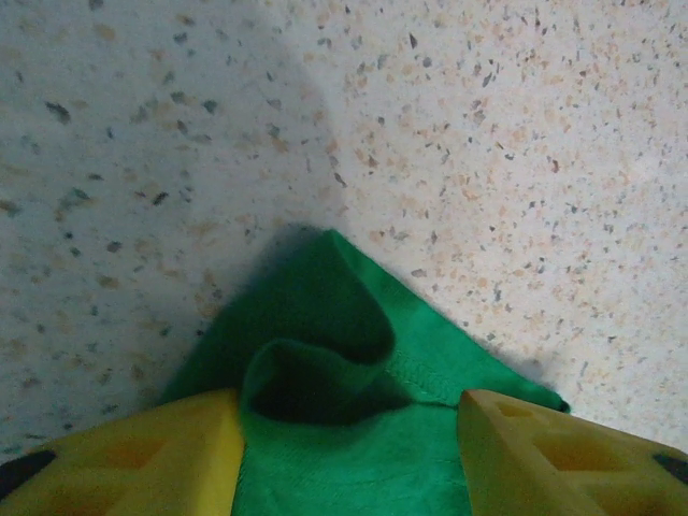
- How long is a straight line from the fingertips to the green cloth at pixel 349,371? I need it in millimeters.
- 9 mm
